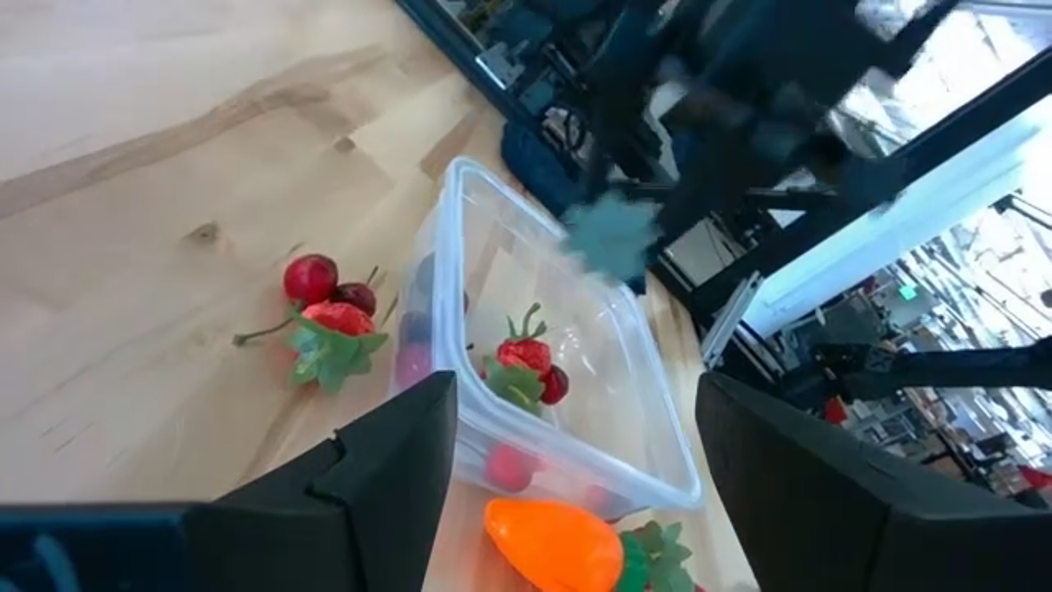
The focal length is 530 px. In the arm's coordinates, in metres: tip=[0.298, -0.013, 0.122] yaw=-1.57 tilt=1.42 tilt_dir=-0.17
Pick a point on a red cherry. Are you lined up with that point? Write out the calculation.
Red cherry: pixel (313, 277)
Spot straight below the gripper: (297, 586)
Error right in the image ~ -0.046 m, after correcting for the viewing angle (in raw pixels, the point is right of the landing spot)
Error up in the image ~ 0.097 m
Image right, in the arm's axes = (cos(yaw), sin(yaw)) = (cos(-1.57), sin(-1.57)) = (0.001, -1.000)
Image up, in the arm's axes = (-sin(yaw), cos(yaw)) = (1.000, 0.001)
Move = error right * image right + error up * image up = -0.046 * (0.001, -1.000) + 0.097 * (1.000, 0.001) = (0.097, 0.046) m
New position = tip + move = (0.298, -0.013) + (0.097, 0.046) = (0.395, 0.033) m
Length of the move = sqrt(0.097**2 + 0.046**2) = 0.107 m
Lined up (within 0.02 m)? 0.107 >= 0.02, so no
